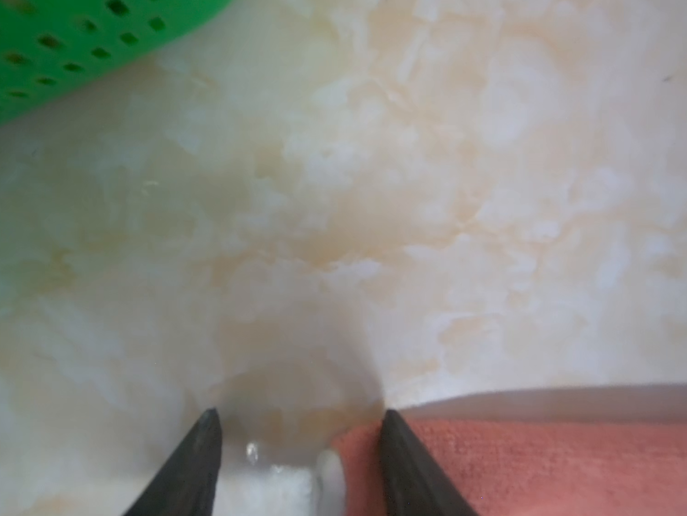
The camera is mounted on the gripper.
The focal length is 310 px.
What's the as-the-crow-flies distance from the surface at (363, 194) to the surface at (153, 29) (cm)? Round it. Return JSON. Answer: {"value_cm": 7}
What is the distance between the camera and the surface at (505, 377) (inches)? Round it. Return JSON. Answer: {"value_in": 4}
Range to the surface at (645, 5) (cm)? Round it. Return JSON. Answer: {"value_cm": 10}
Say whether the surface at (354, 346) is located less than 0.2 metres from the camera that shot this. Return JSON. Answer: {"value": true}
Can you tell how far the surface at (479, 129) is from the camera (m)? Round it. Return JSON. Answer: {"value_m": 0.10}
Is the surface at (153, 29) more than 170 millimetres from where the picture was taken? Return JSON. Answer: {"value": false}
